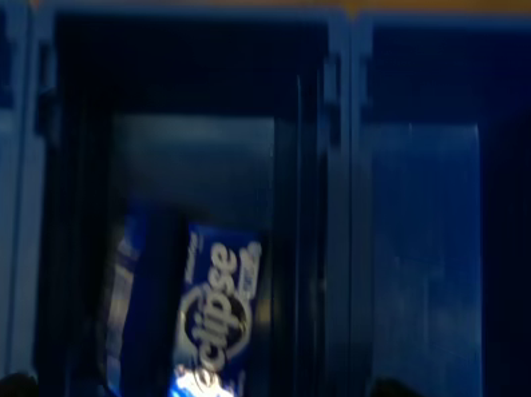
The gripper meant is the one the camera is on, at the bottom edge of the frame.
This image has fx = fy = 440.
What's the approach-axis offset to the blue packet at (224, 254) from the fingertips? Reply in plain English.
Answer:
Moving straight along its axis, the tool tip reaches the level of the blue packet at (224, 254) after 9.1 cm.
